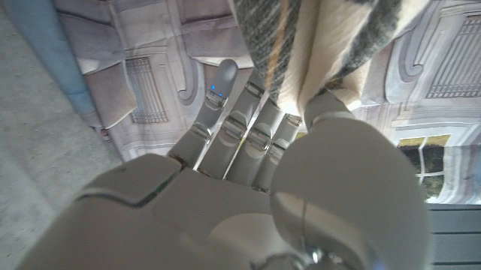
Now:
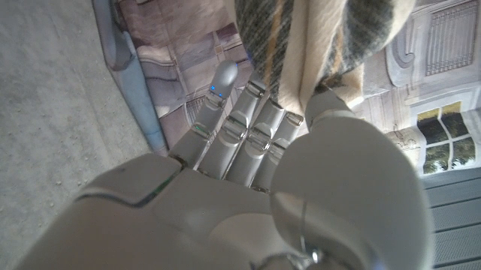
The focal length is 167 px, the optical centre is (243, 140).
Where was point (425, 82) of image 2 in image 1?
[421, 105]
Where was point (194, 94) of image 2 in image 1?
[134, 51]
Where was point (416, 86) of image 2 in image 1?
[411, 107]
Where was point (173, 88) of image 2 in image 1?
[106, 36]
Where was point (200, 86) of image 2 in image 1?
[143, 42]
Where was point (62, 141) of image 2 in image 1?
out of view
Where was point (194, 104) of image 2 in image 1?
[135, 65]
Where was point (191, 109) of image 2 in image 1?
[131, 70]
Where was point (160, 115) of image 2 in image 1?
[84, 70]
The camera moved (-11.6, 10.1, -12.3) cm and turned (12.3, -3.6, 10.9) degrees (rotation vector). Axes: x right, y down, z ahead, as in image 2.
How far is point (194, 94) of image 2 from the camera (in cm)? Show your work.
Same point in image 1: (134, 51)
Lens distortion: small, but non-square pixels can throw off triangulation
Depth ≈ 65.8 cm
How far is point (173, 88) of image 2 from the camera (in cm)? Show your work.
Same point in image 1: (106, 36)
Lens distortion: small, but non-square pixels can throw off triangulation
Depth ≈ 66.0 cm
